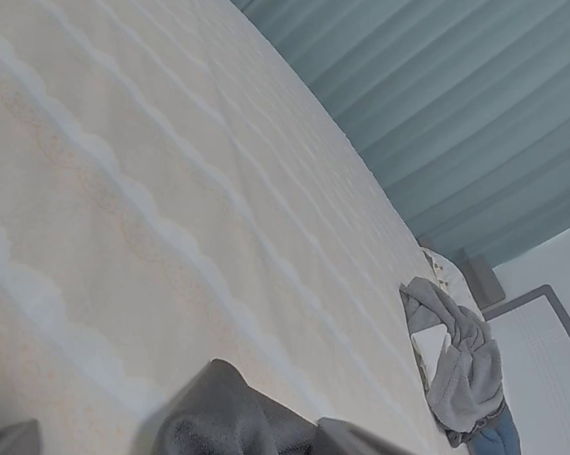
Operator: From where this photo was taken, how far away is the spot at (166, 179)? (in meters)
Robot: around 0.178 m
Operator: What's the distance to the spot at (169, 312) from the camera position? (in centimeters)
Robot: around 13.1 cm
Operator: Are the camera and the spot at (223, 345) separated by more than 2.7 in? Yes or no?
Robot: yes
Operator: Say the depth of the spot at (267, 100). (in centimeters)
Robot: around 49.4 cm
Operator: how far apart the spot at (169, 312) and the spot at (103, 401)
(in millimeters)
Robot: around 50 mm
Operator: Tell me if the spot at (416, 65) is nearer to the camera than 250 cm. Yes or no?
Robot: yes
